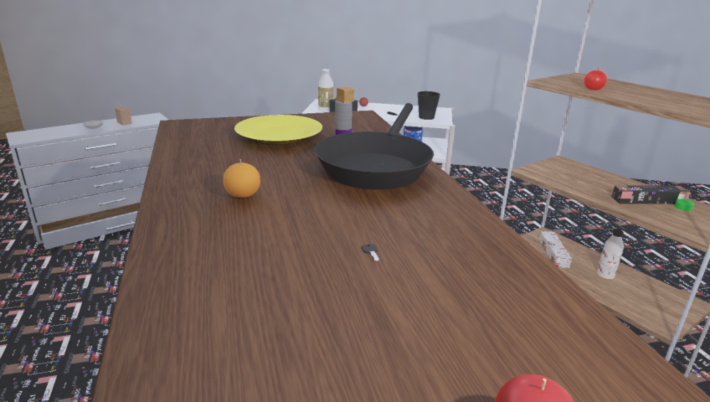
depth at the cylinder at pixel (343, 115) (mm) ... 1151
range to point (255, 159) (mm) ... 1047
the plate at pixel (278, 128) or point (249, 183) nearer camera ... point (249, 183)
viewer distance to the block at pixel (345, 94) (mm) ... 1130
point (535, 375) vs the pan at pixel (375, 157) farther ... pan at pixel (375, 157)
farther of point (377, 128) and point (665, 273) ... point (665, 273)
point (89, 242) camera depth (mm) ... 2364
